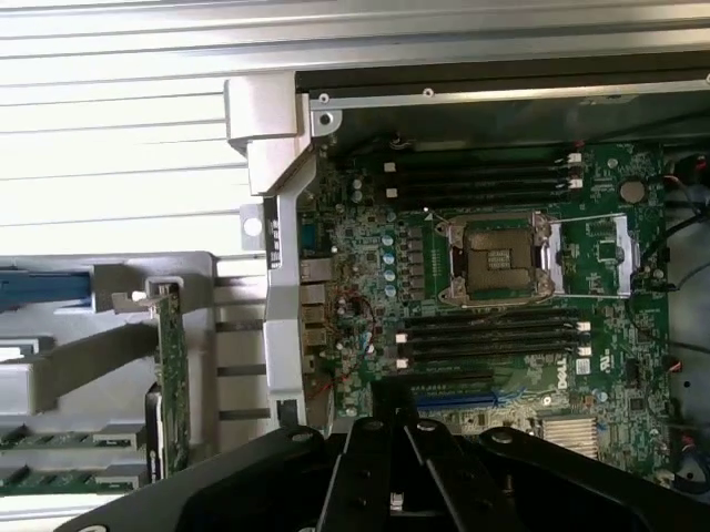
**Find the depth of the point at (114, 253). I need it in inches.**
14.9

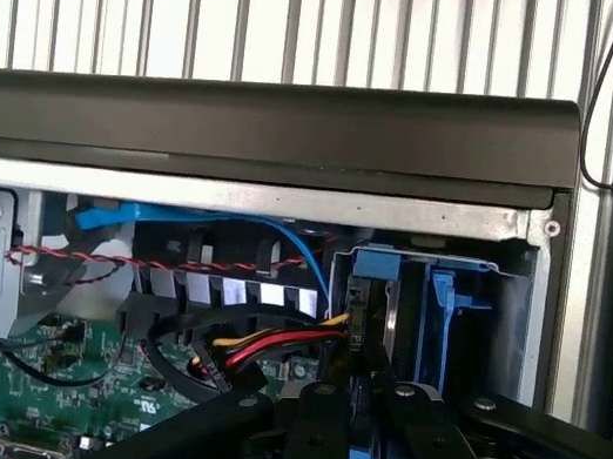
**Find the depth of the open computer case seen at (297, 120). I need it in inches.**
6.3

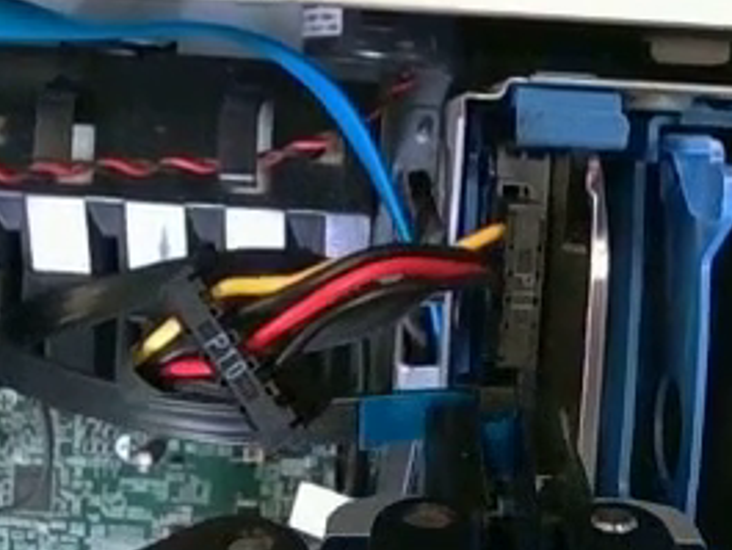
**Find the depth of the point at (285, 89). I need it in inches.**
8.5

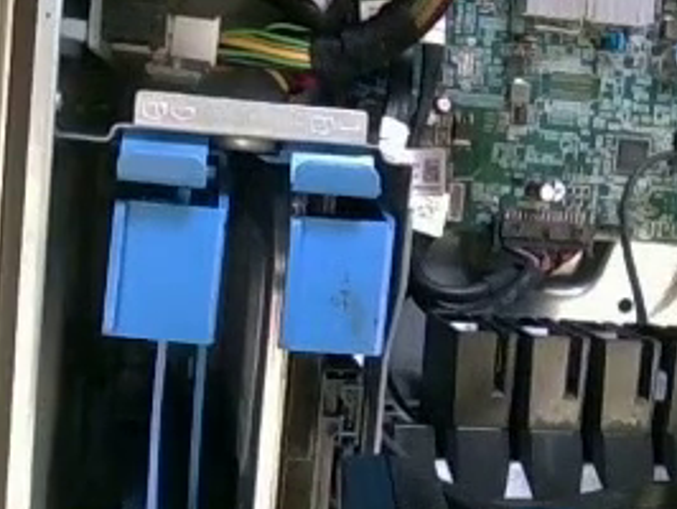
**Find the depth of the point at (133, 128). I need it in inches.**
7.4

